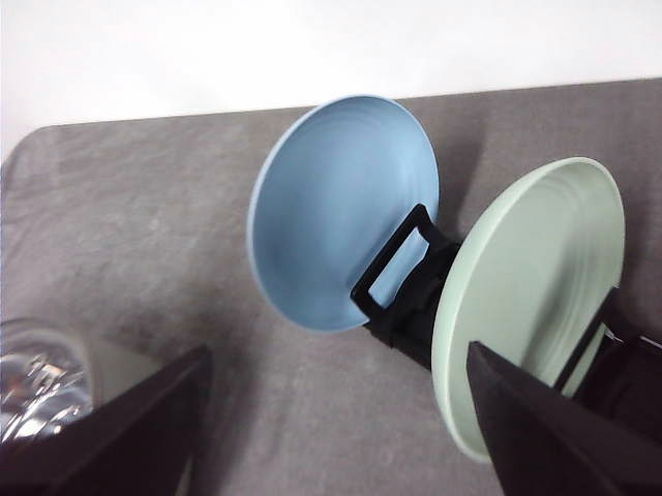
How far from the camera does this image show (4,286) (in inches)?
26.64

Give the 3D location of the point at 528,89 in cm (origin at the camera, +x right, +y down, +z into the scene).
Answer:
(21.5, -18.1, 53.9)

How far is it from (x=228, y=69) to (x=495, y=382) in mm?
637

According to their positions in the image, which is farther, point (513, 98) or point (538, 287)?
point (513, 98)

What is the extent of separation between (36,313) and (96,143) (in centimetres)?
31.6

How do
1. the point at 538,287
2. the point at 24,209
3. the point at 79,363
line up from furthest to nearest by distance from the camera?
1. the point at 24,209
2. the point at 79,363
3. the point at 538,287

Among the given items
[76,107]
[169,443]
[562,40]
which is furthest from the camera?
[76,107]

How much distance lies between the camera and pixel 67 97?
2.613 feet

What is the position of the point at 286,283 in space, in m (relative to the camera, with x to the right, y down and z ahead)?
(-0.044, 0.030, 0.376)

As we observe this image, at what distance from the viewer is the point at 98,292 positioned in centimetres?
60.6

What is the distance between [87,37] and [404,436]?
66.4cm

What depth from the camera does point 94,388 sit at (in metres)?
0.354

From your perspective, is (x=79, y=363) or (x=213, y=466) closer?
(x=79, y=363)

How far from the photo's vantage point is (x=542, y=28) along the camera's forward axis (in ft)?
1.574

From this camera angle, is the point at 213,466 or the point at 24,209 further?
the point at 24,209

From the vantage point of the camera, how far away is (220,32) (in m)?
0.592

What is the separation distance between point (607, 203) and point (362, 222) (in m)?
0.193

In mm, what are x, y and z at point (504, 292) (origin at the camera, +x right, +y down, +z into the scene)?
(107, 30, 304)

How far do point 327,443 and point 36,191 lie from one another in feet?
2.191

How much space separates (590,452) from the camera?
75mm

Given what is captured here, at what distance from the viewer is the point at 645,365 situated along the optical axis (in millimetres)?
356

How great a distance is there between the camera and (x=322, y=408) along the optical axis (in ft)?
1.415

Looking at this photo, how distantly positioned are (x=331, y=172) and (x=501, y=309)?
0.172 m
